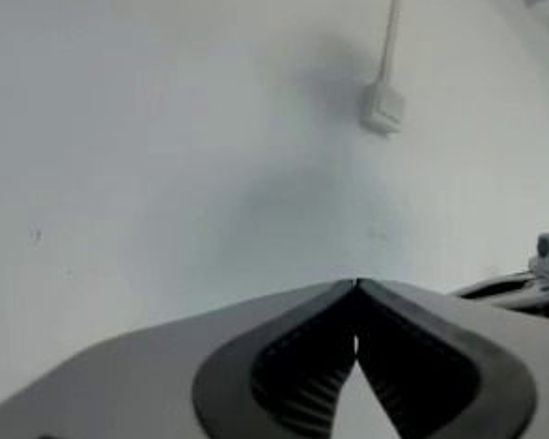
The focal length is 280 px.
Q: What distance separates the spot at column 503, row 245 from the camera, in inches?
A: Approx. 31.7 in.
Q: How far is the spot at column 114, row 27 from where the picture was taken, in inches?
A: Approx. 14.5 in.
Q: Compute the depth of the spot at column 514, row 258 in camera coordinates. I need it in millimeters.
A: Approx. 850 mm.
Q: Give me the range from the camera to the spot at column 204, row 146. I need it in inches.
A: Approx. 17.4 in.
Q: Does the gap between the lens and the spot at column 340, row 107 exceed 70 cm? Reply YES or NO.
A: NO.
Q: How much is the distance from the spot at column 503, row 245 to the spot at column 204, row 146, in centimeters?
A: Approx. 99.9 cm.
